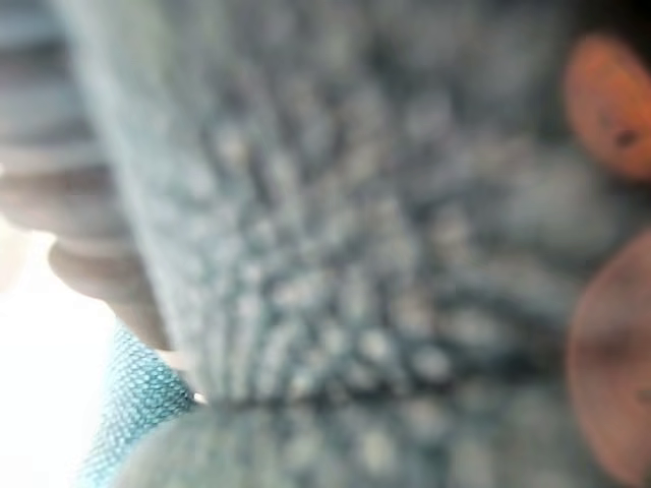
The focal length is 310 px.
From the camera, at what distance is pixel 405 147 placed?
0.159 feet

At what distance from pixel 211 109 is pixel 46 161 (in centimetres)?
3.4

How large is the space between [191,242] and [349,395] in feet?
0.131

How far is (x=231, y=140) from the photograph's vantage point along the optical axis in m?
0.050

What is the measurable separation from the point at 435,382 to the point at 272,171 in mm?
44

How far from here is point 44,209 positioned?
6.2 cm

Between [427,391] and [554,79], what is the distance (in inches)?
2.06

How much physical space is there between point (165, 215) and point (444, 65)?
53mm

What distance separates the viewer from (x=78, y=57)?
48mm

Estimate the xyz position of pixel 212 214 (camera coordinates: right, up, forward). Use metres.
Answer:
(-0.019, 0.008, 0.054)

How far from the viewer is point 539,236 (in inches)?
1.87

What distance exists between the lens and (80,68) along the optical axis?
0.048 metres

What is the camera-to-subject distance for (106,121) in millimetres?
53

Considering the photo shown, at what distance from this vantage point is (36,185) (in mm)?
59

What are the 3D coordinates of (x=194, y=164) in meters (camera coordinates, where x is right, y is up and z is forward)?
(-0.021, 0.016, 0.052)

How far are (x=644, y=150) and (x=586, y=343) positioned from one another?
0.031 m

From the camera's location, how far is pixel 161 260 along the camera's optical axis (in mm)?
60

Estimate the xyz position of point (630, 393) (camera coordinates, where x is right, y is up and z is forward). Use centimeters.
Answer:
(3.6, -1.6, 3.4)
